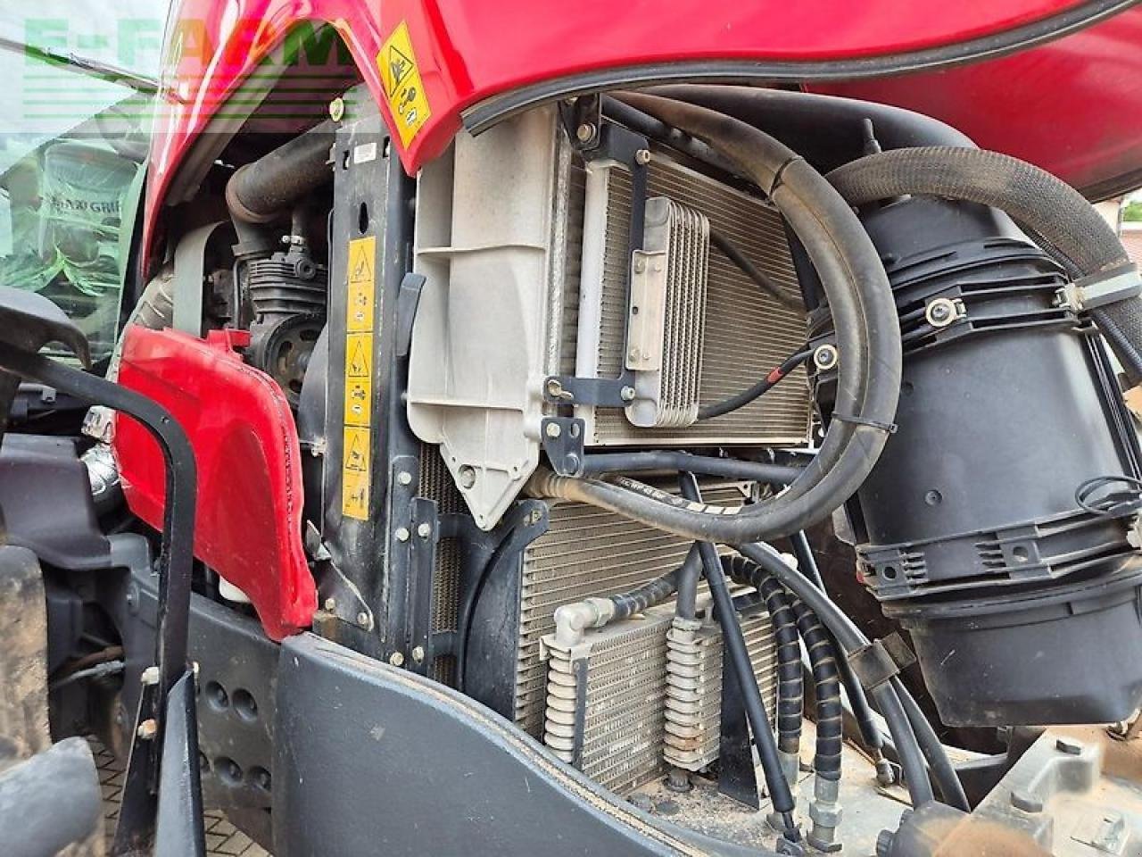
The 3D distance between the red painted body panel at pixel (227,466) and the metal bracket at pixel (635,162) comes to 0.66 m.
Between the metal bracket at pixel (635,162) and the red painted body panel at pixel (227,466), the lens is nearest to the metal bracket.
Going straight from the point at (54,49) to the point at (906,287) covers 1.74 m.
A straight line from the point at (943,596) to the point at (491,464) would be 0.51 m long.
